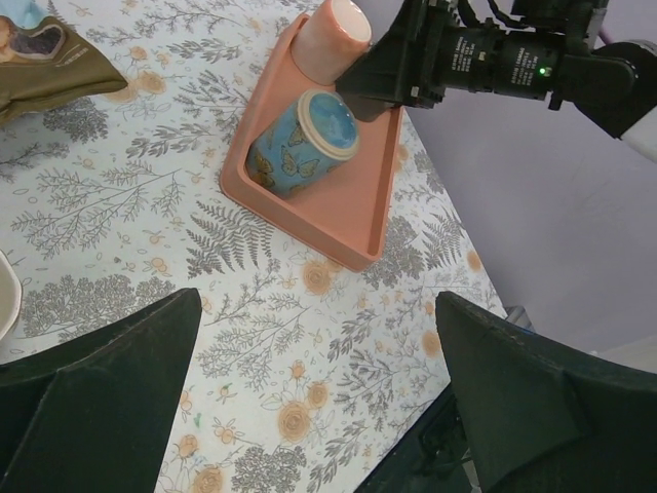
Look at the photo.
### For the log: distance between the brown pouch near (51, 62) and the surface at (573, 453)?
16.7 inches

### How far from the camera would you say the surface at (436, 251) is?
26.9 inches

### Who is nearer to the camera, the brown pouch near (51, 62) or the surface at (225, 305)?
the brown pouch near (51, 62)

